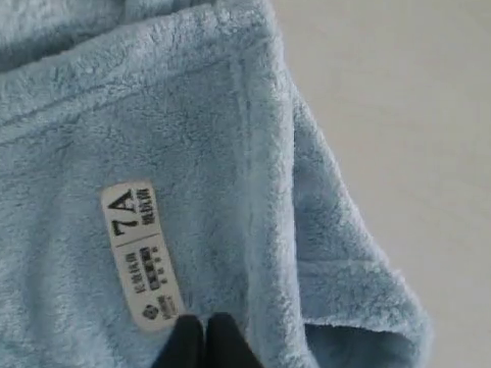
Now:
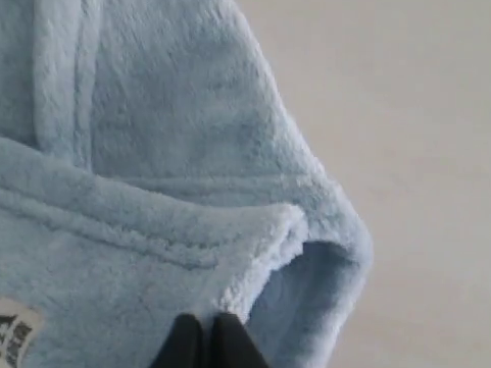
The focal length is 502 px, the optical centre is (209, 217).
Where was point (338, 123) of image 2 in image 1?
hidden
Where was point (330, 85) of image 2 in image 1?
hidden
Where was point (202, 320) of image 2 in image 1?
on the gripper
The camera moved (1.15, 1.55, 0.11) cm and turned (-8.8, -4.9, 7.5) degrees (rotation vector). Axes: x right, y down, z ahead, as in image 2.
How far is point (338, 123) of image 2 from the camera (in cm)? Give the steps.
Match in image 1: hidden, so can't triangulate
Estimated depth ≈ 21.8 cm
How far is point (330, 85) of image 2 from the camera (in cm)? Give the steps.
Match in image 1: hidden, so can't triangulate
Estimated depth ≈ 21.3 cm
